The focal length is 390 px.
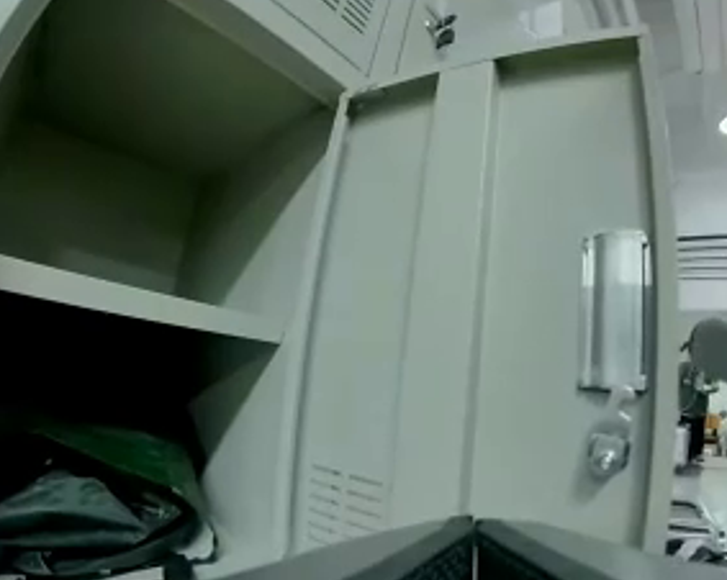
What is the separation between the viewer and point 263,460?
339 mm

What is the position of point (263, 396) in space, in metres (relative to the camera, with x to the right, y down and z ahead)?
(-0.094, 0.095, 0.355)

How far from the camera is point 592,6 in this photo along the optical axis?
310.9 cm

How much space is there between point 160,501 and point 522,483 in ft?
0.942

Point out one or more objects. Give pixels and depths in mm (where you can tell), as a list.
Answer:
- tall grey door (551, 304): 201 mm
- black bag (78, 524)
- handle (615, 319): 173 mm

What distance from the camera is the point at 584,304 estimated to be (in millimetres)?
187

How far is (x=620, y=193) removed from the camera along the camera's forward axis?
0.618 feet

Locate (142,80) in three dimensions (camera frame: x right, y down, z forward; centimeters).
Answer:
(-25.0, -22.6, 39.8)

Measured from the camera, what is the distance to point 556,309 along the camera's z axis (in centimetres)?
19.8

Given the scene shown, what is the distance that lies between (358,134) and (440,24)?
22.1 cm

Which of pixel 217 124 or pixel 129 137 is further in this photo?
pixel 129 137

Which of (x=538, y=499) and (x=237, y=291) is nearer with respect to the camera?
(x=538, y=499)

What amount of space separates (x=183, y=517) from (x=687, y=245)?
6.815m

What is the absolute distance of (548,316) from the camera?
0.657ft

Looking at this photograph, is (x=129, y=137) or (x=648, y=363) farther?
(x=129, y=137)

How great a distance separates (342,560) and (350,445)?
0.190 m

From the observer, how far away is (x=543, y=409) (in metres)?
0.189

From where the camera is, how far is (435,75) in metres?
0.287
